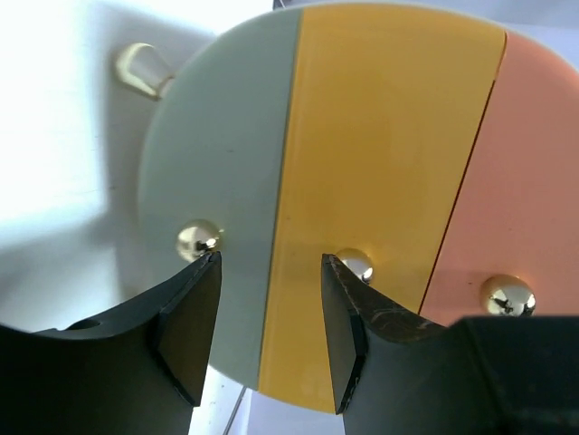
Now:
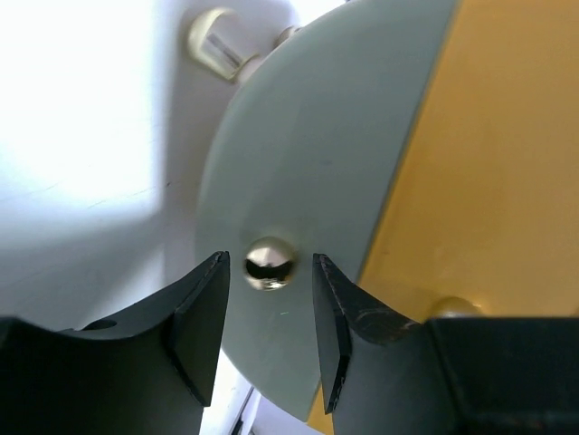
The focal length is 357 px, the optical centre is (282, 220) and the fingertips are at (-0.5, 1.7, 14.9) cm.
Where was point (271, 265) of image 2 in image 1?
[199, 242]
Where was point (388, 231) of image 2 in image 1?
[286, 200]
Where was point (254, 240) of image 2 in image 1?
[184, 224]
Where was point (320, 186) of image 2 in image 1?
[228, 170]
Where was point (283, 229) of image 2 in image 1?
[206, 211]
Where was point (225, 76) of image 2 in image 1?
[150, 93]
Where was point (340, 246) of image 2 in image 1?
[253, 217]
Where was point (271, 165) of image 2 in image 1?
[188, 157]
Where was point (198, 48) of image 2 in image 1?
[126, 73]
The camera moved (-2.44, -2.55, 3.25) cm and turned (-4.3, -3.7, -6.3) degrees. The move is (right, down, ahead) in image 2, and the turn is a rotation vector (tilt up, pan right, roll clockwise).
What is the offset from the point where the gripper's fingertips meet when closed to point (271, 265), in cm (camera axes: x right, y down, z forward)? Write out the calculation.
In image 1: (199, 242)
Lens distortion: small
Without the rotation = (199, 242) rotated by (4.3, 3.7, 6.3) degrees = (223, 207)
Shift in y = 207 − 265 = -58 px
Pixels from centre = 207 − 220 = -13 px
Depth = (focal length × move down − pixels from centre × move ahead) ÷ shift = (357 × (-2.55) − (-13) × 3.25) ÷ (-58) = (-910.35 − (-42.25)) ÷ (-58) = -868.1 ÷ (-58) = 15.0 cm
Right of the camera = (x − centre x) × depth ÷ focal length = (271 − 282) × 15.0 ÷ 357 = -0.5 cm
Down from the camera = (y − centre y) × depth ÷ focal length = (265 − 220) × 15.0 ÷ 357 = 1.9 cm
From the fingertips = (right, down, depth) − fingertips = (-0.5, 1.9, 15.0) − (-0.5, 1.7, 14.9) = (0.0, 0.2, 0.1) cm
Would closing now pinch that exact spot? yes
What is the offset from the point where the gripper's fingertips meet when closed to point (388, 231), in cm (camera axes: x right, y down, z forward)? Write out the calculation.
In image 1: (286, 200)
Lens distortion: small
Without the rotation = (286, 200) rotated by (4.3, 3.7, 6.3) degrees = (313, 175)
Shift in x = 313 − 388 = -75 px
Pixels from centre = 313 − 282 = 31 px
Depth = (focal length × move right − pixels from centre × move ahead) ÷ shift = (357 × (-2.44) − 31 × 3.25) ÷ (-75) = (-871.08 − 100.75) ÷ (-75) = -971.83 ÷ (-75) = 13.0 cm
Right of the camera = (x − centre x) × depth ÷ focal length = (388 − 282) × 13.0 ÷ 357 = 3.9 cm
Down from the camera = (y − centre y) × depth ÷ focal length = (231 − 220) × 13.0 ÷ 357 = 0.4 cm
From the fingertips = (right, down, depth) − fingertips = (3.9, 0.4, 13.0) − (-0.5, 1.7, 14.9) = (4.4, -1.3, -1.9) cm
Would closing now pinch that exact spot? no
